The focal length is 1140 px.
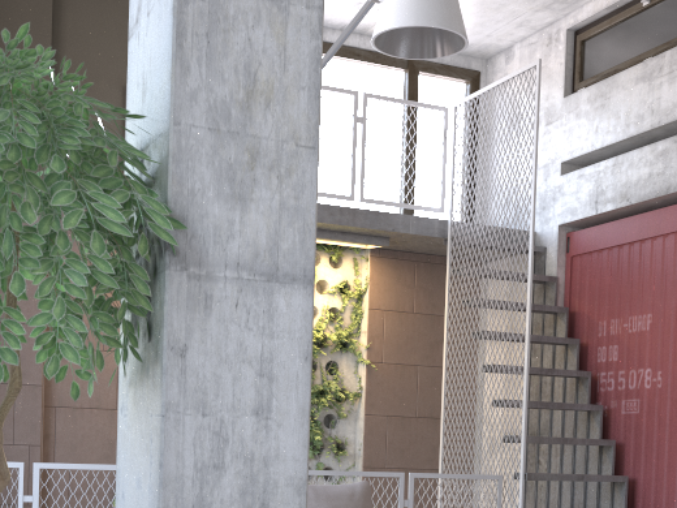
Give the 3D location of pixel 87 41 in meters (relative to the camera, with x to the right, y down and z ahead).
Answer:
(-2.13, -1.76, 10.30)

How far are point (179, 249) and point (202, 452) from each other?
1.70ft

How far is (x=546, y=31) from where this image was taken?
1115 centimetres

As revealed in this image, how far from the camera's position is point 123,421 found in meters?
3.25

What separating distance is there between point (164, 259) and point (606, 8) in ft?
26.7

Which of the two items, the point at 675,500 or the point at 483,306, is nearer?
the point at 675,500

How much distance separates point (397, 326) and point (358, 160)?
1627mm

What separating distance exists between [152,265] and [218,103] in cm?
44

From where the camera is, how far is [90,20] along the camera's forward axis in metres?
10.3

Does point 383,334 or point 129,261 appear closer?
point 129,261

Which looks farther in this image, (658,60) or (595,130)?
(595,130)

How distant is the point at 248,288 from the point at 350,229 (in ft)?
23.8

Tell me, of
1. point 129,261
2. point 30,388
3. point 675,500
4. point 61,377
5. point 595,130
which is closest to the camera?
point 129,261

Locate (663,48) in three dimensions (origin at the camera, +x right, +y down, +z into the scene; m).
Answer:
(2.60, -1.60, 9.63)

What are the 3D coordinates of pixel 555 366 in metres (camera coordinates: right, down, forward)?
(1.95, 1.00, 10.30)

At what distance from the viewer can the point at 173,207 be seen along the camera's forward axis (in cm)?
296

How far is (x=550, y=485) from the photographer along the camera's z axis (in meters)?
10.1

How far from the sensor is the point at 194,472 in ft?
9.45

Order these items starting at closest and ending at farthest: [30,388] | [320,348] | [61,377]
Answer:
[61,377], [30,388], [320,348]

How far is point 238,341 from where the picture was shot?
2.98 meters

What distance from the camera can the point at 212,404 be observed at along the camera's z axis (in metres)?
2.93

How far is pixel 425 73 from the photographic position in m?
11.8

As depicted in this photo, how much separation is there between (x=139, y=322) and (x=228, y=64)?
0.71m
